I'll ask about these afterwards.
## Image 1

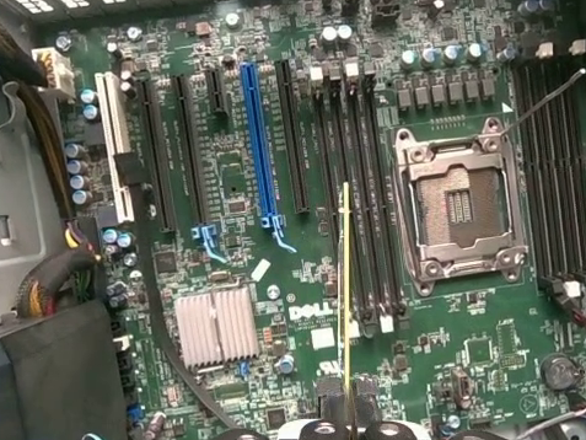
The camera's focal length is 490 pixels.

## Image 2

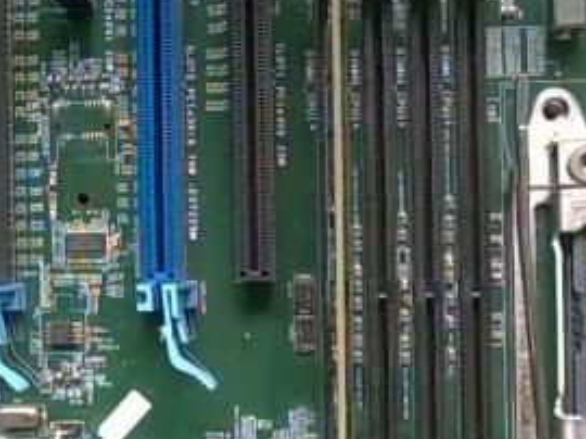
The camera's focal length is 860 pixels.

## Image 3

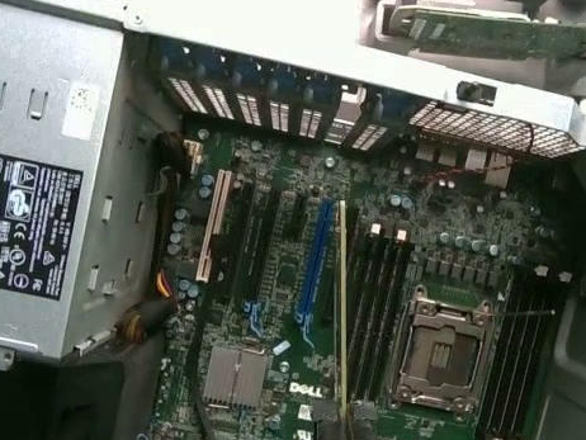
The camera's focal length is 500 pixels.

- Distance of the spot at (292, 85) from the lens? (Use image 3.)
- Maybe 28.0 centimeters.
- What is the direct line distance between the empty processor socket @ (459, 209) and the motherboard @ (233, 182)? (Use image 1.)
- I'd say 13.8 centimeters.
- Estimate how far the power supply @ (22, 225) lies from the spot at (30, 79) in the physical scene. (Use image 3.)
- Roughly 6.9 centimeters.
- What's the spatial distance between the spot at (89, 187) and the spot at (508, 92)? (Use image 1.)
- 25.9 centimeters
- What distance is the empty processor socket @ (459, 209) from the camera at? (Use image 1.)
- I'd say 29.1 centimeters.
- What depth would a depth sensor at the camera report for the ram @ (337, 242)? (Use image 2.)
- About 18.8 centimeters from the camera.
